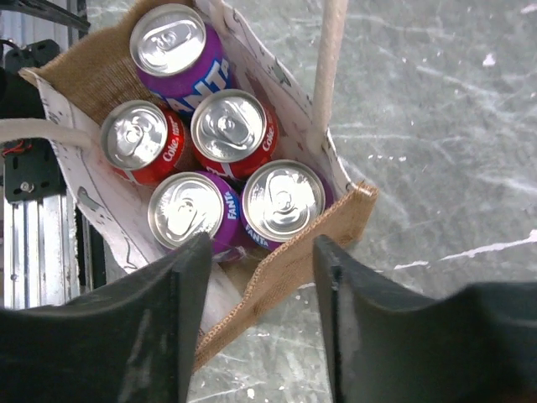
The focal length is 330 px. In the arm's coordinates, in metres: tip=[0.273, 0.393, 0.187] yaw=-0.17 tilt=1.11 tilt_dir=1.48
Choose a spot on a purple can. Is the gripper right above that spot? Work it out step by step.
Purple can: pixel (181, 63)
Spot straight below the gripper: (284, 246)
Error right in the image ≈ -0.066 m
Error up in the image ≈ 0.121 m
Image right, in the arm's axes = (cos(yaw), sin(yaw)) = (cos(-0.17), sin(-0.17)) = (0.986, -0.169)
Image up, in the arm's axes = (-sin(yaw), cos(yaw)) = (0.169, 0.986)
Move = error right * image right + error up * image up = -0.066 * (0.986, -0.169) + 0.121 * (0.169, 0.986) = (-0.045, 0.130) m
Target = tip + move = (0.273, 0.393) + (-0.045, 0.130) = (0.228, 0.523) m
Distance to move = sqrt((-0.045)^2 + 0.130^2) = 0.138 m
Lined up (within 0.02 m)? 0.138 >= 0.02, so no
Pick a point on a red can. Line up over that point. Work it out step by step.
Red can: pixel (146, 142)
Spot straight below the gripper: (284, 246)
Error right in the image ≈ -0.101 m
Error up in the image ≈ 0.076 m
Image right, in the arm's axes = (cos(yaw), sin(yaw)) = (cos(-0.17), sin(-0.17)) = (0.986, -0.169)
Image up, in the arm's axes = (-sin(yaw), cos(yaw)) = (0.169, 0.986)
Move = error right * image right + error up * image up = -0.101 * (0.986, -0.169) + 0.076 * (0.169, 0.986) = (-0.087, 0.092) m
Target = tip + move = (0.273, 0.393) + (-0.087, 0.092) = (0.186, 0.485) m
Distance to move = sqrt((-0.087)^2 + 0.092^2) = 0.127 m
Lined up before the move (within 0.02 m)? 0.127 >= 0.02, so no
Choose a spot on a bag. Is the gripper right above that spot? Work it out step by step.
Bag: pixel (90, 79)
Spot straight below the gripper: (284, 246)
Error right in the image ≈ -0.139 m
Error up in the image ≈ 0.119 m
Image right, in the arm's axes = (cos(yaw), sin(yaw)) = (cos(-0.17), sin(-0.17)) = (0.986, -0.169)
Image up, in the arm's axes = (-sin(yaw), cos(yaw)) = (0.169, 0.986)
Move = error right * image right + error up * image up = -0.139 * (0.986, -0.169) + 0.119 * (0.169, 0.986) = (-0.117, 0.141) m
Target = tip + move = (0.273, 0.393) + (-0.117, 0.141) = (0.156, 0.534) m
Distance to move = sqrt((-0.117)^2 + 0.141^2) = 0.183 m
Lined up (within 0.02 m)? 0.183 >= 0.02, so no
